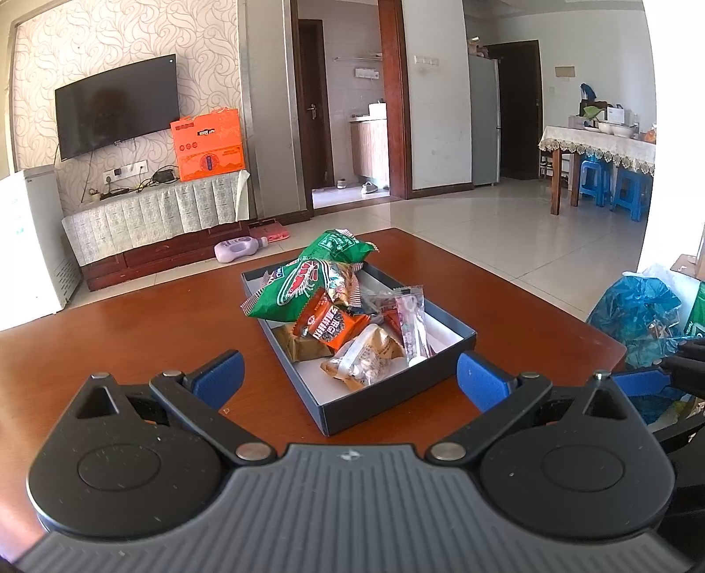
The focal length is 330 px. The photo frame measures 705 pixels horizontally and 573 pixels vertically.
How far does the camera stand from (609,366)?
26.6 centimetres

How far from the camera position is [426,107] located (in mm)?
2588

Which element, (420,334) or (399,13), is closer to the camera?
(420,334)

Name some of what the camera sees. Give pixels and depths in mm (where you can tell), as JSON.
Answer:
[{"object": "orange-red pack", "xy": [335, 322], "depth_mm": 316}, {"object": "brown wooden table", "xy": [132, 325], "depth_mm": 417}, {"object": "orange gift box", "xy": [206, 145], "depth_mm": 1607}, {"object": "tan wrapped pastry", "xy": [365, 361], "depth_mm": 288}, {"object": "purple bottle", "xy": [238, 249], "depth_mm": 1795}, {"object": "clear purple sachet", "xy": [411, 322]}]

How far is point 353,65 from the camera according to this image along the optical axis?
326.0cm

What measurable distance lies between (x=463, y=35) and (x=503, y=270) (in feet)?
8.363

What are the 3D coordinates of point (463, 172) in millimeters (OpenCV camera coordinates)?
(1112, -1038, 3052)

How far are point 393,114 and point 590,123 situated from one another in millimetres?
2322

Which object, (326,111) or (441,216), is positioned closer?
(441,216)

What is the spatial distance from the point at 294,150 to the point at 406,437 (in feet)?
7.478

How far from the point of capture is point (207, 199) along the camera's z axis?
1.725 m

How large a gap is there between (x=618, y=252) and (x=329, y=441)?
218.5 cm

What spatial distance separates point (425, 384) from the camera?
0.284 metres

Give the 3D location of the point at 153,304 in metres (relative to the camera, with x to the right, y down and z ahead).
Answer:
(-0.336, 0.049, 0.474)

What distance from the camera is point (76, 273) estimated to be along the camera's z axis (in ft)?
5.323

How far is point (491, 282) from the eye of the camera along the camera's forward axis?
46.8cm

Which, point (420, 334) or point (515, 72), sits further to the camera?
point (515, 72)

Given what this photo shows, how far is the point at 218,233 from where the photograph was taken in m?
1.855
